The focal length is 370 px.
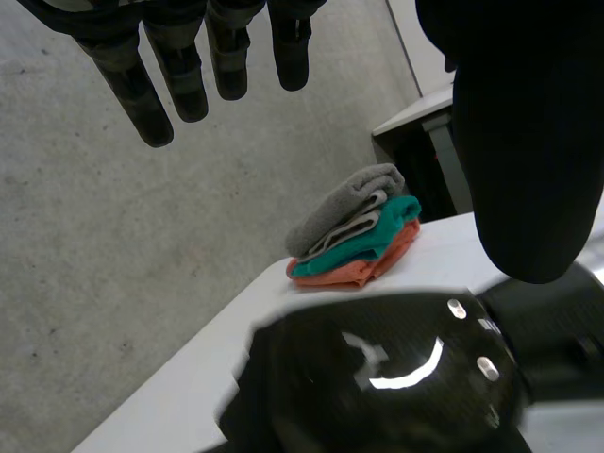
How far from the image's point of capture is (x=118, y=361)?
0.64 metres

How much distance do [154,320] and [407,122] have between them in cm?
140.6

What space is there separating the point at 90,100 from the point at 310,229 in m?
0.49

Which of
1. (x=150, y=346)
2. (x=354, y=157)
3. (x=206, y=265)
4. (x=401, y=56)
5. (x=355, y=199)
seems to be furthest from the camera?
(x=401, y=56)

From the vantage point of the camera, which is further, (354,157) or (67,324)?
(354,157)

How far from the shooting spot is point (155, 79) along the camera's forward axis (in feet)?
2.71

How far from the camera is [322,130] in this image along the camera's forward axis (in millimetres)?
1378

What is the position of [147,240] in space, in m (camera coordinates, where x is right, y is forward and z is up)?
(-0.308, 0.732, -0.021)

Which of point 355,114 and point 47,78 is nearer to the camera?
point 47,78

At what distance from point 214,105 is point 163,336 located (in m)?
0.59

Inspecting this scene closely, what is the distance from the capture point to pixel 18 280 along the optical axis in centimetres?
55.0

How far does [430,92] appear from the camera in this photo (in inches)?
98.70

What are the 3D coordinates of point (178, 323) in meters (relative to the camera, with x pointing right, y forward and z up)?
(-0.250, 0.745, -0.189)

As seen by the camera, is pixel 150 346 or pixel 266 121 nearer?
pixel 150 346

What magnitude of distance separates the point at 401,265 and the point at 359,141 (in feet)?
3.58

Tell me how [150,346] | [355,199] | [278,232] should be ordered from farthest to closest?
[278,232] > [150,346] > [355,199]

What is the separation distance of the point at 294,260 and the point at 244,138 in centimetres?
44.2

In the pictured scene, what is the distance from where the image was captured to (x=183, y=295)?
0.77m

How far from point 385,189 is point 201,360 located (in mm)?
427

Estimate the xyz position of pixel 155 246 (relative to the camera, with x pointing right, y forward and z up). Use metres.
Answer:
(-0.296, 0.742, -0.034)

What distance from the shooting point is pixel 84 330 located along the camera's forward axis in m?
0.61

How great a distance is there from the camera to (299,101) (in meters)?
1.30

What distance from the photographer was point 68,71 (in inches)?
26.69
